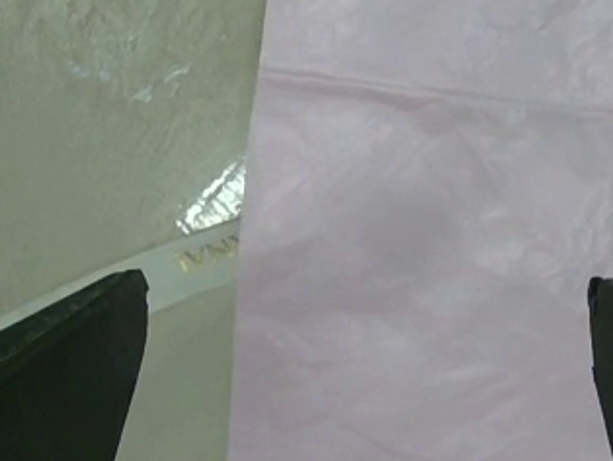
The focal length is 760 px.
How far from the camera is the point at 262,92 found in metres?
0.305

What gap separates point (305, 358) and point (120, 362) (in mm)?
186

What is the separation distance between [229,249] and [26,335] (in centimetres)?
20.6

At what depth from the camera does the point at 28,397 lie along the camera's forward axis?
0.108 meters

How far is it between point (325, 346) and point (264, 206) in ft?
0.206

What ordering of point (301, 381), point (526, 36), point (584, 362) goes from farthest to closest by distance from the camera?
1. point (301, 381)
2. point (584, 362)
3. point (526, 36)

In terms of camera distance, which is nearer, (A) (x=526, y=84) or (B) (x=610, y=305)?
(B) (x=610, y=305)

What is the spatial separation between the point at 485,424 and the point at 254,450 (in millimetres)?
97

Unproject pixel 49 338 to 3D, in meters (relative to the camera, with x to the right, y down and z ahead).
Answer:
(-0.036, 0.015, 0.114)

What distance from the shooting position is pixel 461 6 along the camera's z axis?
11.19 inches

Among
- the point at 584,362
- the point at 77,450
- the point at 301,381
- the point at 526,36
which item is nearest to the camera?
the point at 77,450

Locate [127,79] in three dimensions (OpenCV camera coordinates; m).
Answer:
(-0.072, -0.062, 0.316)

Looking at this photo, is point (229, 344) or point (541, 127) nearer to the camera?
point (541, 127)

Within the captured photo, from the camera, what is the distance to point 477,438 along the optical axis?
0.315 m

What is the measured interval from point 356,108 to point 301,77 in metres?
0.025

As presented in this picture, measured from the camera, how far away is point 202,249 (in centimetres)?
32.2

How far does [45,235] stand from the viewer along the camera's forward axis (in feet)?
1.097

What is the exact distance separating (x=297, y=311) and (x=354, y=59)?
4.12 inches

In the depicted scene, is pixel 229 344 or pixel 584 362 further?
pixel 229 344

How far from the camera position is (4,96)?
0.327 m

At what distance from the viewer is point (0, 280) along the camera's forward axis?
34.1 cm

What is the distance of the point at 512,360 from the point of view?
30.6cm

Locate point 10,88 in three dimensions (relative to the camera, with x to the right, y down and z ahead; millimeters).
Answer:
(-121, -59, 326)
